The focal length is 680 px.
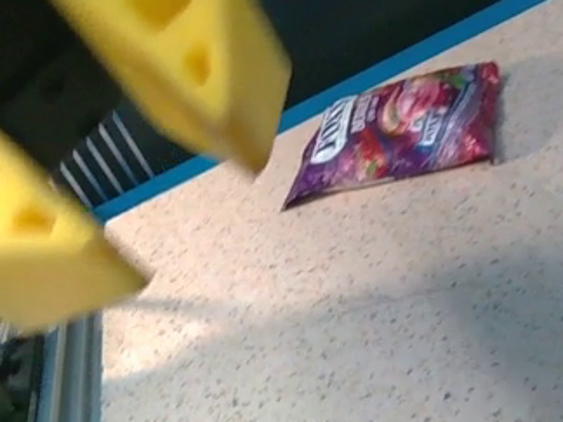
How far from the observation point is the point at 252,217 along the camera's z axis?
54.7 cm

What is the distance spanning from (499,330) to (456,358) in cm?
2.7

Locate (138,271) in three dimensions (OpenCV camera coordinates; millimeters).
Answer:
(-22, 10, 107)

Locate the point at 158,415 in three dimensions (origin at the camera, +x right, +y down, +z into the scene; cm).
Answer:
(-7.2, 12.1, 39.9)

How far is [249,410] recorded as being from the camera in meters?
0.372

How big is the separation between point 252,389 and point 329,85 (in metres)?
0.421

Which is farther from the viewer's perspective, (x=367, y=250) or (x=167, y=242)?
(x=167, y=242)

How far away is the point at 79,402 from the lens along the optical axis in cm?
45.3

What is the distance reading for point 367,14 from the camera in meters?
0.703

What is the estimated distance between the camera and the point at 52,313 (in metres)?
0.116

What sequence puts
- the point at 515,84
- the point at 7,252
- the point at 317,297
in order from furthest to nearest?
the point at 515,84 > the point at 317,297 > the point at 7,252

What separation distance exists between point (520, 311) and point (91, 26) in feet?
0.941

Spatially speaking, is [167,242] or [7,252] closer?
[7,252]

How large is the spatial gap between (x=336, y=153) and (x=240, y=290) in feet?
0.428

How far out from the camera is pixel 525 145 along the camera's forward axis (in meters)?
0.470

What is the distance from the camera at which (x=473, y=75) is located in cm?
53.2

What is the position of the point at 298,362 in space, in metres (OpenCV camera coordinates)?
(0.010, 0.087, 0.387)

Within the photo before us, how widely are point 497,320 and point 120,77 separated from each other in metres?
0.266

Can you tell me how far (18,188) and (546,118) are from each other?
0.447m

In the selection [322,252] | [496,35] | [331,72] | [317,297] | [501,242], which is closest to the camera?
[501,242]

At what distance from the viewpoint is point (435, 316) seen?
37.1cm

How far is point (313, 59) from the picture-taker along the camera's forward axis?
71.1 cm

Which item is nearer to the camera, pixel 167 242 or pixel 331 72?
pixel 167 242
